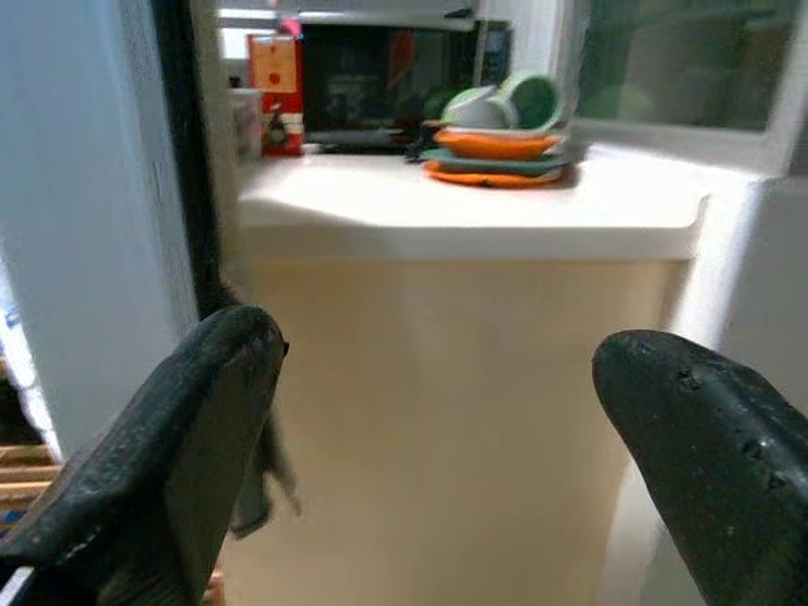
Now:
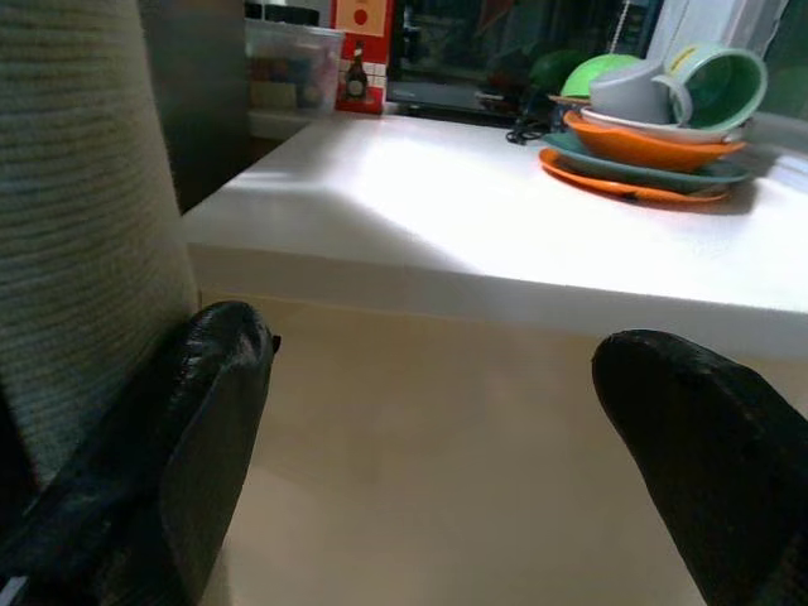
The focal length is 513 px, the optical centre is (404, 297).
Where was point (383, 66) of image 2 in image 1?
[299, 115]
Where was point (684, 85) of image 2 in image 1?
[510, 101]
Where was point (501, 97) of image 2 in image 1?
[401, 131]
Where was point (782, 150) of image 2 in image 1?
[592, 141]
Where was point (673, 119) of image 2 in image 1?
[506, 125]
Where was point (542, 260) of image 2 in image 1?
[407, 214]
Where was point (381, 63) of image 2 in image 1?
[298, 113]
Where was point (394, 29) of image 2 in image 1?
[309, 87]
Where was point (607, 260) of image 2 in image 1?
[453, 211]
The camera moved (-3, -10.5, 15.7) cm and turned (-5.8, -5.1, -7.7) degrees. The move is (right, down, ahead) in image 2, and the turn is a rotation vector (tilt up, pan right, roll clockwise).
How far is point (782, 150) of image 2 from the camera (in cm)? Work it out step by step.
Match in image 1: (592, 141)
Lens distortion: small
Corrected for the turn = (592, 141) rotated by (5.8, 5.1, 7.7) degrees = (678, 107)
Shift in x = 678 − 782 = -104 px
Pixels from centre = 678 − 404 = 274 px
Depth = (focal length × move right − pixels from centre × move ahead) / shift = (513 × (-3) − 274 × 15.7) / (-104) = (-1539 − 4301.8) / (-104) = -5840.8 / (-104) = 56.2 cm
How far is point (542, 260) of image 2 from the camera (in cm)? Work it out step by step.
Match in image 1: (407, 214)
Lens distortion: small
Corrected for the turn = (407, 214) rotated by (5.8, 5.1, 7.7) degrees = (468, 163)
Shift in y = 163 − 260 = -97 px
Pixels from centre = 163 − 297 = -134 px
Depth = (focal length × move down − pixels from centre × move ahead) / shift = (513 × (-10.5) − (-134) × 15.7) / (-97) = (-5386.5 − (-2103.8)) / (-97) = -3282.7 / (-97) = 33.8 cm
